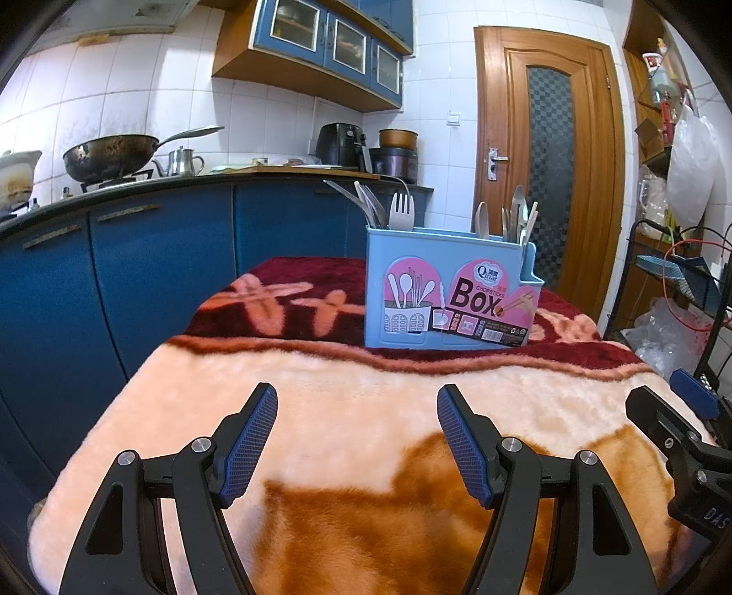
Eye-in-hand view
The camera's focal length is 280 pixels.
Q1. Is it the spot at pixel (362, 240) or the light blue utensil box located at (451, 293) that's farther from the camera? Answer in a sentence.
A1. The more distant is the spot at pixel (362, 240).

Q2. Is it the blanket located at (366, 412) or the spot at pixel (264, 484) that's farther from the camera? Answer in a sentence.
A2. The more distant is the blanket located at (366, 412).

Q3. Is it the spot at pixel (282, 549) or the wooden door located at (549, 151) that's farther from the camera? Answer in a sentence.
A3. The more distant is the wooden door located at (549, 151).

